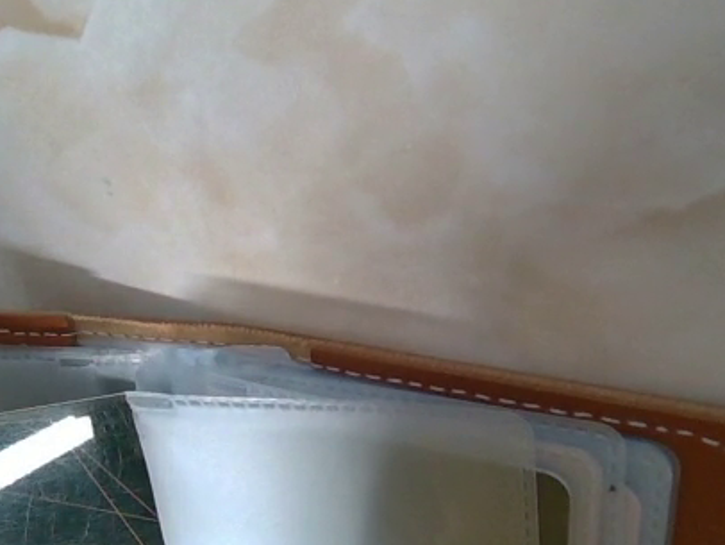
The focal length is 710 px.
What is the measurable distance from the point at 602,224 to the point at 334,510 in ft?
0.165

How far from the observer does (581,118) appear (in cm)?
7.1

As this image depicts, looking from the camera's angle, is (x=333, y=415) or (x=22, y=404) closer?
(x=333, y=415)

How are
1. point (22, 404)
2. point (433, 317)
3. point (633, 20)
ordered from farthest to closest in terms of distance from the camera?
point (22, 404)
point (433, 317)
point (633, 20)

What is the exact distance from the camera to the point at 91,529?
0.338 feet

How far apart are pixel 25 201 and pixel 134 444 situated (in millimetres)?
48

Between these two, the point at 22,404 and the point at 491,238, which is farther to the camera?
the point at 22,404

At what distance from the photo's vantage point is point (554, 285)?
0.255 feet

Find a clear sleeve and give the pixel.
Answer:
[338,477]

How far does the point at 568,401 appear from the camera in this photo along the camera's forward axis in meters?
0.077

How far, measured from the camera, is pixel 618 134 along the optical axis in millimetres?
70

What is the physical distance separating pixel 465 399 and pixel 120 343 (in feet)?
0.184

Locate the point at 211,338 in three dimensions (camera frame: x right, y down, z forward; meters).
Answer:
(-0.022, 0.010, 0.104)

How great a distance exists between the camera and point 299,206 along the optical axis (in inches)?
3.64

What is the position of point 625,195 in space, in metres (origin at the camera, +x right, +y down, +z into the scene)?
(0.027, -0.008, 0.071)

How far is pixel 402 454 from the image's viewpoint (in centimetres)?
8.6

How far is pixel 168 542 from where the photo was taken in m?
0.103

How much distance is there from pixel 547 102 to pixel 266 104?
0.035 m
